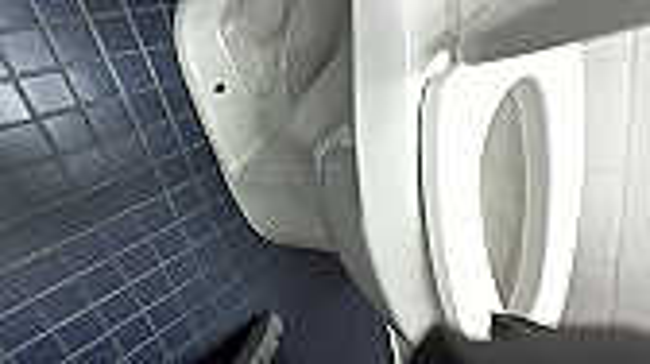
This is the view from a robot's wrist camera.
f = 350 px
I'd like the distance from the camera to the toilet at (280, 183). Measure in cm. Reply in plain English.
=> The toilet at (280, 183) lies at roughly 52.1 cm from the camera.
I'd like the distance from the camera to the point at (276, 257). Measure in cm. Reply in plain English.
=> The point at (276, 257) lies at roughly 71.7 cm from the camera.
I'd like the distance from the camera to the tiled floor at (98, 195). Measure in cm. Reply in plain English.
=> The tiled floor at (98, 195) lies at roughly 49.9 cm from the camera.
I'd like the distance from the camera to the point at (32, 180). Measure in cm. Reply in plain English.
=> The point at (32, 180) lies at roughly 44.7 cm from the camera.
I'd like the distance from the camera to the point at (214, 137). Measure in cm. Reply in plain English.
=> The point at (214, 137) lies at roughly 56.5 cm from the camera.
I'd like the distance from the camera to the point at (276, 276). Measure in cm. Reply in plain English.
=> The point at (276, 276) lies at roughly 72.2 cm from the camera.
